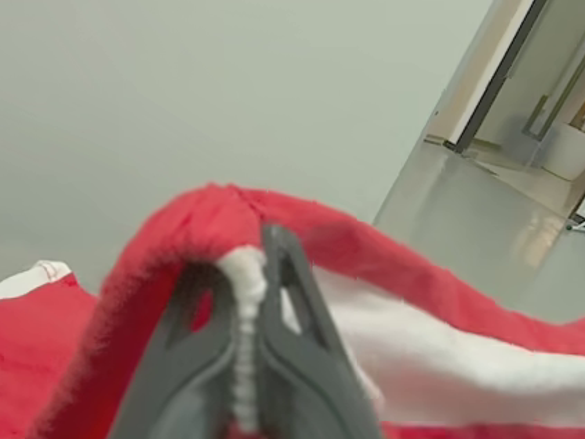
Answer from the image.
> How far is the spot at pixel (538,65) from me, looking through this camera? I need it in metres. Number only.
4.384
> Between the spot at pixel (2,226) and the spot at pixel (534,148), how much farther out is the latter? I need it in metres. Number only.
3.688
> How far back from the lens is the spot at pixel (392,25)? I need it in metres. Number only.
1.040
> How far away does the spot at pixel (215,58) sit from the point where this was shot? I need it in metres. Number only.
0.842
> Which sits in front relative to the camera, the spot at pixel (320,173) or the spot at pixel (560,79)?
spot at pixel (320,173)
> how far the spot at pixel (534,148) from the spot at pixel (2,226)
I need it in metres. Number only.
4.158
